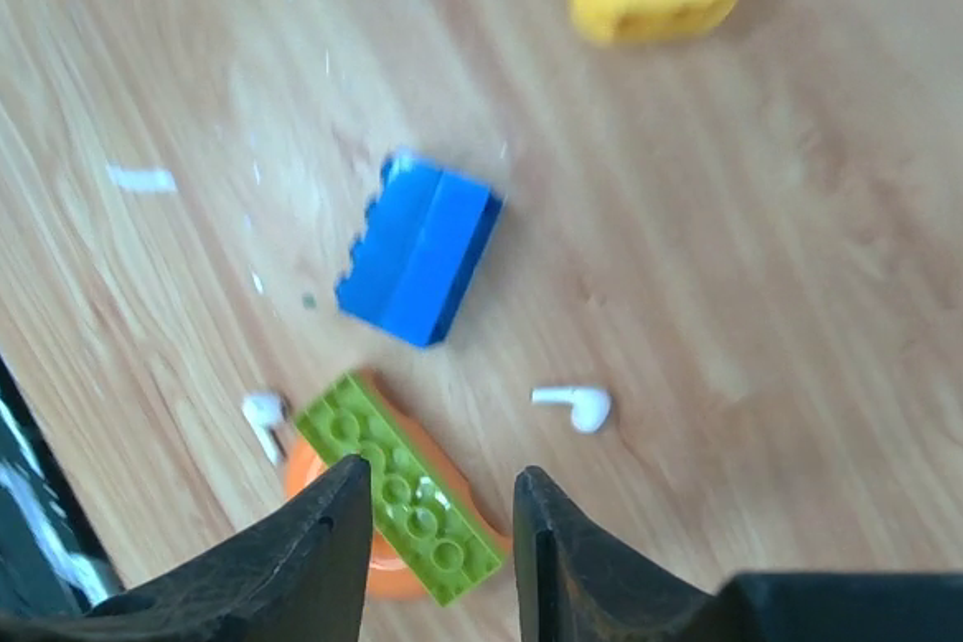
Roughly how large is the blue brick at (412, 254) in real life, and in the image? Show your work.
Real size ≈ 6.2 cm
Endpoints: (382, 327), (448, 172)
Size in pixels = √((448 - 382)² + (327 - 172)²) = 168 px
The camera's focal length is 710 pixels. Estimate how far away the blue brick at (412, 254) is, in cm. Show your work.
Depth = focal length · real size / size in pixels = 710 · 6.2 / 168 = 26.2 cm
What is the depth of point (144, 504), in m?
0.34
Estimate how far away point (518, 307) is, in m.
0.29
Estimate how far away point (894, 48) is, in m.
0.25
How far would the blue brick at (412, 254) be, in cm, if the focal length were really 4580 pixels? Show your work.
Depth = focal length · real size / size in pixels = 4580 · 6.2 / 168 = 169.0 cm
